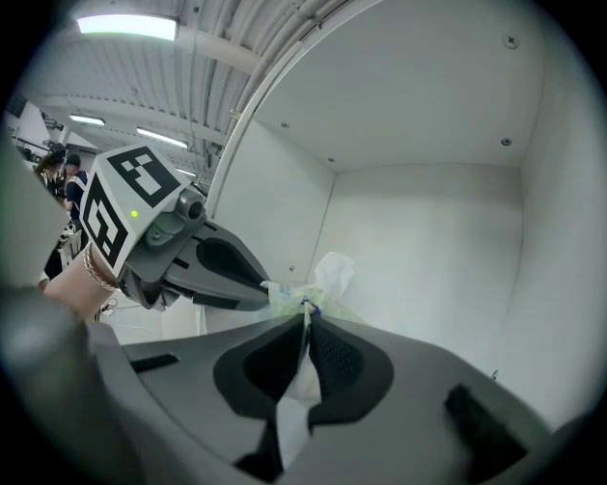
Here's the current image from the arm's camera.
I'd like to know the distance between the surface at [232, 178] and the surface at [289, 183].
4.6 inches
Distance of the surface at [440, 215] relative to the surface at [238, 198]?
13.6 inches
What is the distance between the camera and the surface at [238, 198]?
9.7 inches
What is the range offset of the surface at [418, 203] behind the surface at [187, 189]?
3.8 inches
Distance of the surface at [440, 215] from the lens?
7.0 inches
